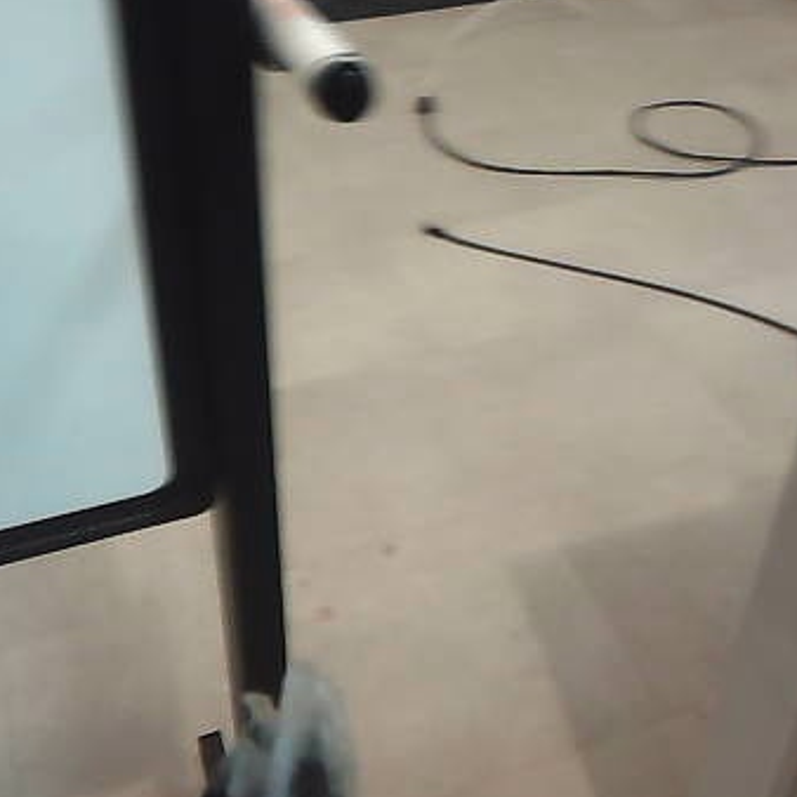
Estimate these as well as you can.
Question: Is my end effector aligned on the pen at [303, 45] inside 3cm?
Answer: Yes

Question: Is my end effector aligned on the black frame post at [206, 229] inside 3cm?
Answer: No

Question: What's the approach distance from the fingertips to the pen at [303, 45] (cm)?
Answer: 19.9

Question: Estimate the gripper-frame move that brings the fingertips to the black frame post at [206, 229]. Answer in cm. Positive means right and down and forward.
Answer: -4.7, 6.1, 22.0

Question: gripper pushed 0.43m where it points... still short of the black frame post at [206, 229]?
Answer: No

